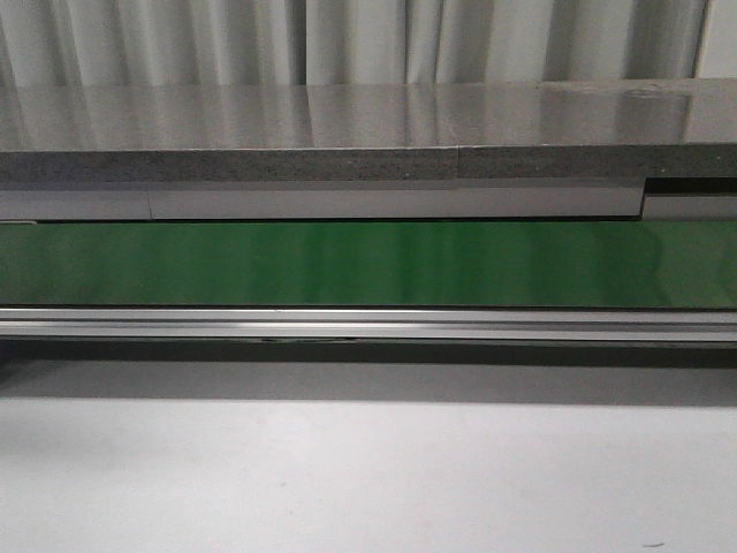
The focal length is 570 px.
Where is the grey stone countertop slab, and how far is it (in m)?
(679, 126), 1.212 m
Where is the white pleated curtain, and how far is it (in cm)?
(44, 43), 126.8 cm
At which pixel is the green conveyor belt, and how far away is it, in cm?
(504, 264), 40.6 cm
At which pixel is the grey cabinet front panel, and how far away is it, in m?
(329, 198), 0.692 m
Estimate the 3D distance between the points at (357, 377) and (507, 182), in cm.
36.8
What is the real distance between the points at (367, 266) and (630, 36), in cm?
112.2
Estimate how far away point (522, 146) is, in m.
0.64
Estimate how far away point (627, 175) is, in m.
0.66
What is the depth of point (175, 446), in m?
0.34
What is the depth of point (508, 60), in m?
1.22
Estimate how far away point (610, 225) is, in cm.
46.7
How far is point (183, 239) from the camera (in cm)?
46.5
